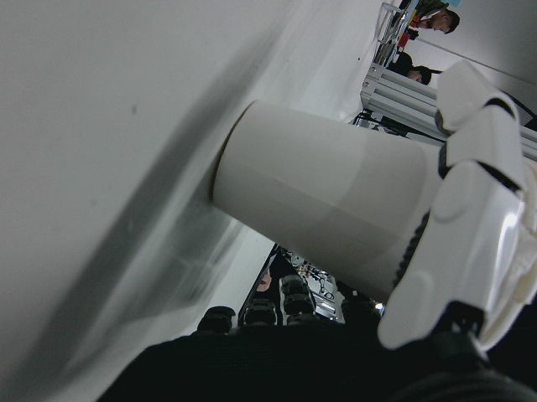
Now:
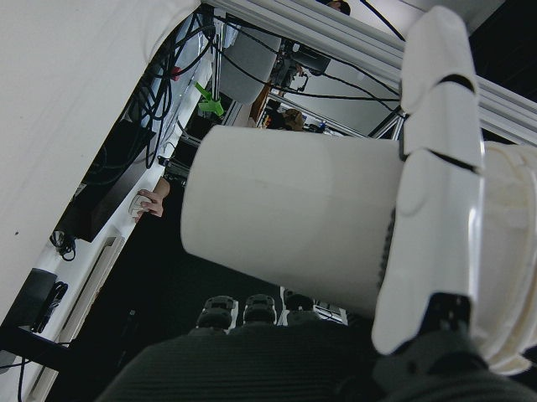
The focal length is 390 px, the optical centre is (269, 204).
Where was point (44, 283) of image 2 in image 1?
hidden
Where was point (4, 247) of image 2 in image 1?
hidden
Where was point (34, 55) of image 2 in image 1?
hidden
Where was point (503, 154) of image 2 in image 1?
moved
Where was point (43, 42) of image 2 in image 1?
hidden
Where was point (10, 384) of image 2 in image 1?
out of view
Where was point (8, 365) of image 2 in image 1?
out of view
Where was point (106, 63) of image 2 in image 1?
hidden
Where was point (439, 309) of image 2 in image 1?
on the gripper
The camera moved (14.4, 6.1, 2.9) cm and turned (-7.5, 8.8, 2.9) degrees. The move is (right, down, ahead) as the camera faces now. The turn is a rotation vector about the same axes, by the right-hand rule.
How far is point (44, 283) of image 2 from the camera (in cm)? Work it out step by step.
Same point in image 1: hidden, so can't triangulate
Depth by eye ~ 60.6 cm
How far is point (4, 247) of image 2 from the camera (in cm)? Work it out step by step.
Same point in image 1: hidden, so can't triangulate
Depth by eye ~ 38.5 cm
